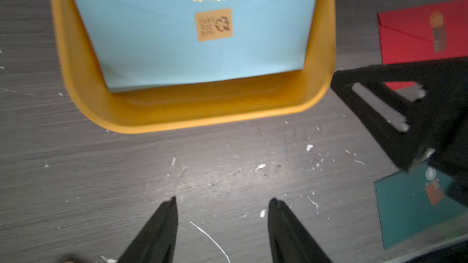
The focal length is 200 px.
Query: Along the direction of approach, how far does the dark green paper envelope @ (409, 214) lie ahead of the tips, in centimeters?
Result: The dark green paper envelope @ (409, 214): 14.4 cm.
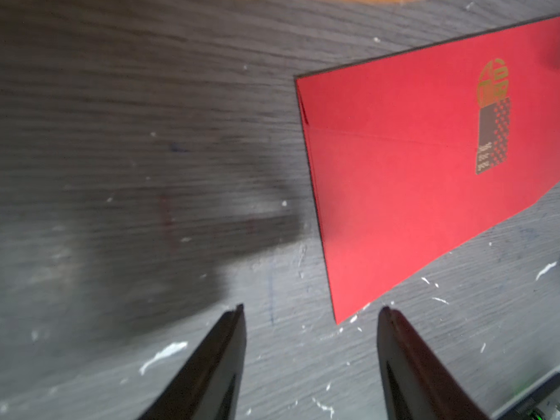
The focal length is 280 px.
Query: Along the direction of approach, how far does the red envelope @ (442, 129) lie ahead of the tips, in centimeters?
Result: The red envelope @ (442, 129): 6.7 cm.
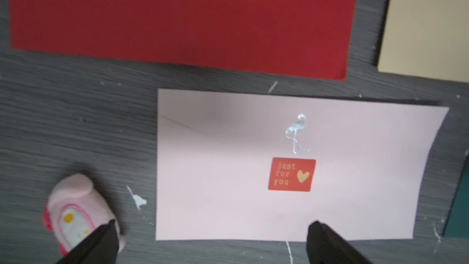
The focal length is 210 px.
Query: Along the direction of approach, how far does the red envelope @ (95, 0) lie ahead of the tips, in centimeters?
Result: The red envelope @ (95, 0): 8.4 cm.
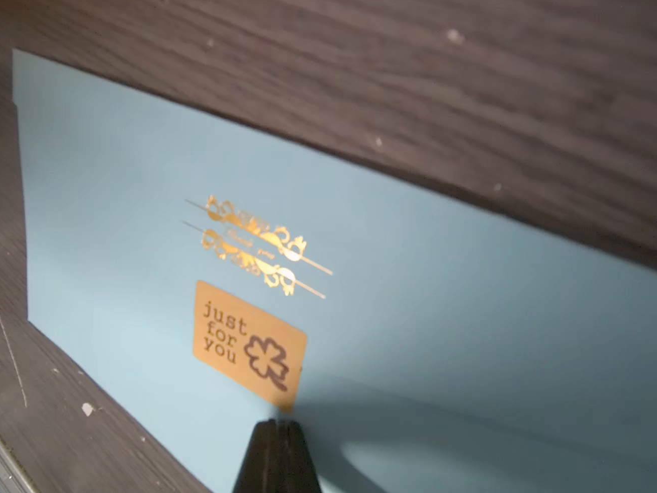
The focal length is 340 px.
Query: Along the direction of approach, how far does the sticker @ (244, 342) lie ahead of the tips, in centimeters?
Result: The sticker @ (244, 342): 0.7 cm.
